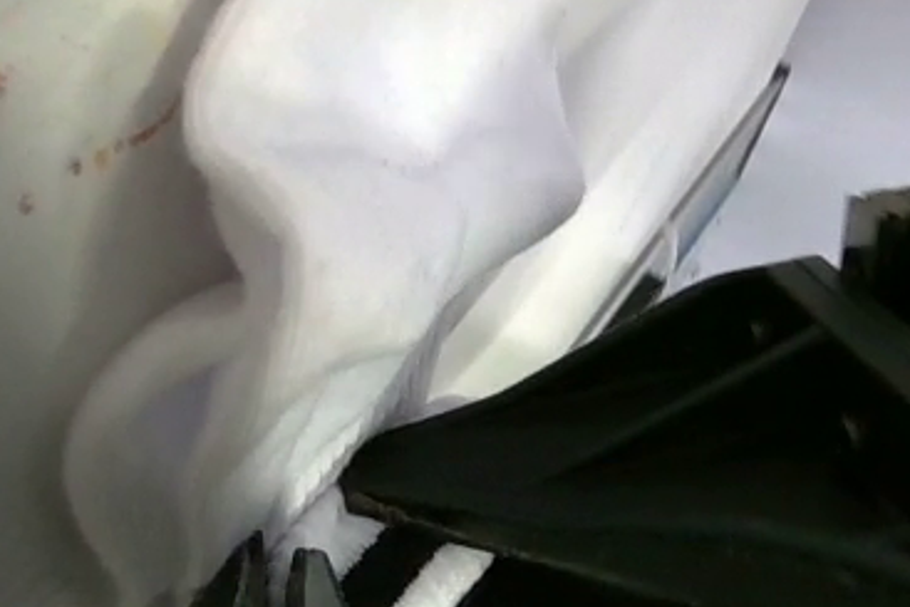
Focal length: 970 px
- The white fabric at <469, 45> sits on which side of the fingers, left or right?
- right
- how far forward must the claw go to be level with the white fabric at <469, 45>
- 31 mm
